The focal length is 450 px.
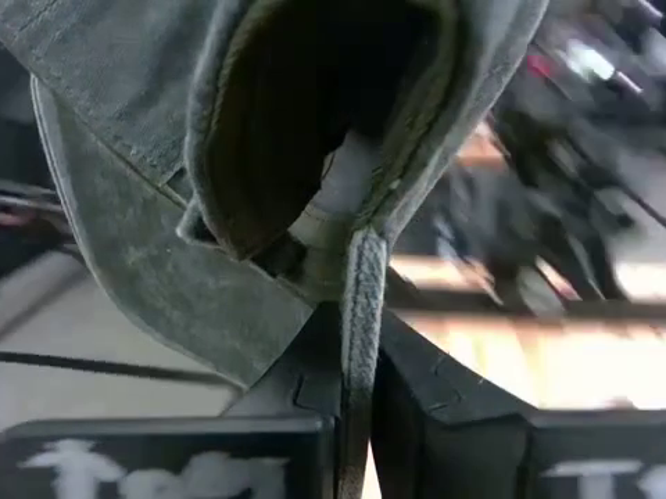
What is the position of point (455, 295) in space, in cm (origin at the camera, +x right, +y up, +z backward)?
(20.3, -7.7, -76.0)

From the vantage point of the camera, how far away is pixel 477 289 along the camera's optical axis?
77.2 centimetres

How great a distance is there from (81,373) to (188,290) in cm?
191.1

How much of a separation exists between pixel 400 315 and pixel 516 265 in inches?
7.92

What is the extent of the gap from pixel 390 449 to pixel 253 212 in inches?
2.44

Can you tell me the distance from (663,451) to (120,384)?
1912mm

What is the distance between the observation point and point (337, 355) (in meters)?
0.08

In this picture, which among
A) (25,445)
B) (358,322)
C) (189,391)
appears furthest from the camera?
(189,391)

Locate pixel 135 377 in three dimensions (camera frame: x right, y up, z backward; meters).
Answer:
(-0.765, -0.496, -1.709)

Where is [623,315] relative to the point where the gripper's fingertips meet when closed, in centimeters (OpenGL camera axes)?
(44.7, -8.5, -60.8)

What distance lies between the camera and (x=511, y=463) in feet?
0.14

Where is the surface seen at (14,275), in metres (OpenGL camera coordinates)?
(-1.798, -0.145, -2.454)

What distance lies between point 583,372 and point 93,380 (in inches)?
66.97

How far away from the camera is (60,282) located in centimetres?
239.3

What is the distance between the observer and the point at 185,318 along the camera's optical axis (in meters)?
0.16

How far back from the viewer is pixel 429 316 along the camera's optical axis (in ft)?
2.43

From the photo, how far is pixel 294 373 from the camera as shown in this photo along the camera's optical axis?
2.73 inches

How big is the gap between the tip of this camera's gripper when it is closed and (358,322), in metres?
0.04

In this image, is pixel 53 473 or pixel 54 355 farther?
pixel 54 355

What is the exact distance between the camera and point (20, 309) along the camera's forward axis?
2150 millimetres

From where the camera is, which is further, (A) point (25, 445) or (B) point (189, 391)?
(B) point (189, 391)

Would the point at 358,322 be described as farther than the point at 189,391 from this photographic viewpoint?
No

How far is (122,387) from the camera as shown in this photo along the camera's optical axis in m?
1.67

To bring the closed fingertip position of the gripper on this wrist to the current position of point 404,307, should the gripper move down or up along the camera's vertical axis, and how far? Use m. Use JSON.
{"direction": "down", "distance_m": 0.078}

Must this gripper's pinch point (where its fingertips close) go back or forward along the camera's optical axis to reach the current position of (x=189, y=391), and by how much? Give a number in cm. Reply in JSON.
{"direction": "forward", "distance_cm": 152.6}

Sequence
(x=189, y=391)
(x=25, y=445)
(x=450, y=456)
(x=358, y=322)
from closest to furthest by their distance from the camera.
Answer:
(x=25, y=445) → (x=450, y=456) → (x=358, y=322) → (x=189, y=391)

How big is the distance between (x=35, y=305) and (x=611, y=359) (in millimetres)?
2438
